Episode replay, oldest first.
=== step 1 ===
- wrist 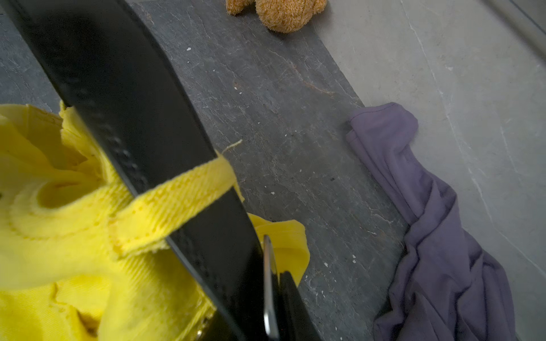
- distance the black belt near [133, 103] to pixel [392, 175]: 0.41m
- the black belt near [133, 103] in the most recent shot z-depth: 0.06m
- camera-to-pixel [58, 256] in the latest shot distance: 0.06m
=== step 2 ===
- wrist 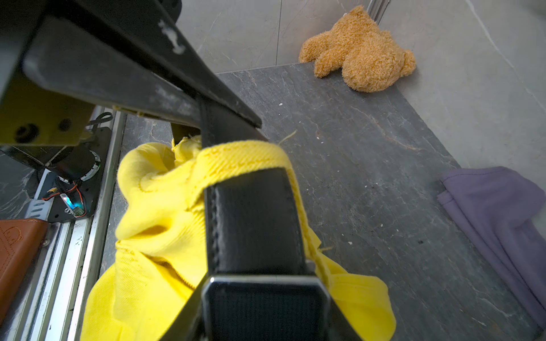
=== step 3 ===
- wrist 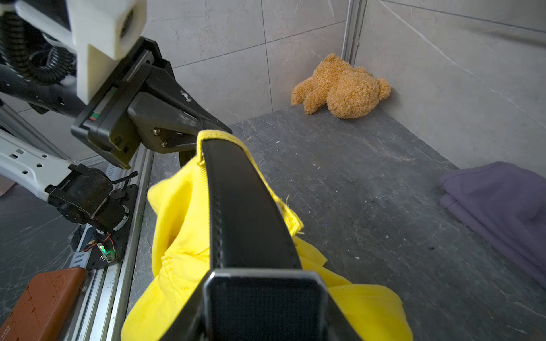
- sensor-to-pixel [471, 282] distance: 0.28m
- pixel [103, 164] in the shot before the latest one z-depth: 0.38m
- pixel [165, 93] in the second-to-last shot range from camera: 0.07m
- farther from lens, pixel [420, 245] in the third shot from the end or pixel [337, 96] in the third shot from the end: pixel [337, 96] in the third shot from the end
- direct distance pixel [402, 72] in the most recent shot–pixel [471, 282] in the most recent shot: 0.45m
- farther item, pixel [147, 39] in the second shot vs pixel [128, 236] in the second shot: pixel [128, 236] in the second shot
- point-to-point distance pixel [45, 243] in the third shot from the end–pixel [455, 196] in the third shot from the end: 0.49m
